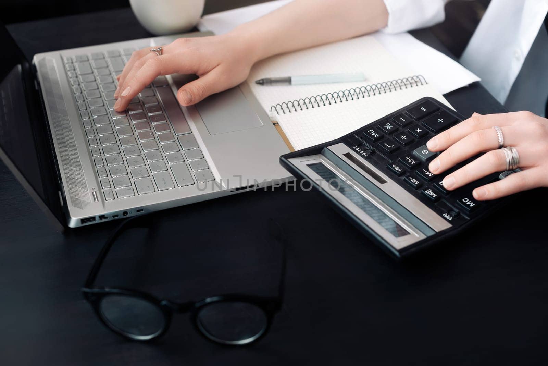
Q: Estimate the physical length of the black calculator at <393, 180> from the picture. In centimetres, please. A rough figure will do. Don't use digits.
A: Twenty centimetres
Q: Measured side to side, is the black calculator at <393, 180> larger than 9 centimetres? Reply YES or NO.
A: YES
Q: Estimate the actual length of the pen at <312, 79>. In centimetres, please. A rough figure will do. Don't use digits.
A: Twelve centimetres
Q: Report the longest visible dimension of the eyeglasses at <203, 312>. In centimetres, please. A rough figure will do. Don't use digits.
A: Fifteen centimetres
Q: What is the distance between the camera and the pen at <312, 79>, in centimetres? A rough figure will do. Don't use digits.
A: Eighty-two centimetres
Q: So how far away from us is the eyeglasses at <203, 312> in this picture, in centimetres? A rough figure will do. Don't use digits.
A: Fifty-nine centimetres
